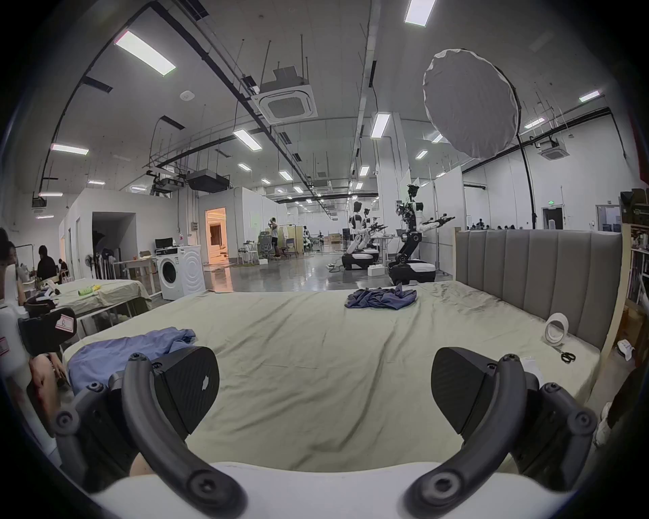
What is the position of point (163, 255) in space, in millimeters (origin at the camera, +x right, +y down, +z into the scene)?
(-2536, -68, 2338)

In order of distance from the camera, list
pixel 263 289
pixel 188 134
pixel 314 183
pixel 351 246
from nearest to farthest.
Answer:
pixel 263 289 < pixel 351 246 < pixel 188 134 < pixel 314 183

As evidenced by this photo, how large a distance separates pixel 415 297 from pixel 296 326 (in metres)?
0.608

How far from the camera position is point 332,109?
536.3cm

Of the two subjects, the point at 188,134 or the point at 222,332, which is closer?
the point at 222,332

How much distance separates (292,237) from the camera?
311.70 inches

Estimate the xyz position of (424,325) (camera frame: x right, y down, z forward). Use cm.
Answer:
(37.4, 24.7, 63.2)

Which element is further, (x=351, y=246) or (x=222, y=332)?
(x=351, y=246)

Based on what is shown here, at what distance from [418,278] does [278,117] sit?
3.914 meters

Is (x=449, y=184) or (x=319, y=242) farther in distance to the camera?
(x=319, y=242)

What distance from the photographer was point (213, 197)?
7085 mm

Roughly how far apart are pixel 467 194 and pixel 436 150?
3.128 m

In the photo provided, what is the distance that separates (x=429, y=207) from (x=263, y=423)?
4168 millimetres

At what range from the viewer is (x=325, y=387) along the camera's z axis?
0.383m

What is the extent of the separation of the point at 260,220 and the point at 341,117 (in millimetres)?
5408

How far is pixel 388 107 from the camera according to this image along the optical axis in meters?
5.169

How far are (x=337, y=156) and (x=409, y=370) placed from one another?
9420 millimetres

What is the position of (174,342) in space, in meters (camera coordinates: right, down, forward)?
(-0.508, 0.278, 0.481)

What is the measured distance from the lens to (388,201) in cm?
611.7

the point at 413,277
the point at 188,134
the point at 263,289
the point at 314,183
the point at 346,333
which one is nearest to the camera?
the point at 346,333

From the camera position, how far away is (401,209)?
108.31 inches

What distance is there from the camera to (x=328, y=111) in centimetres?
549.0

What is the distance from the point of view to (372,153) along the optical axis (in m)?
6.872
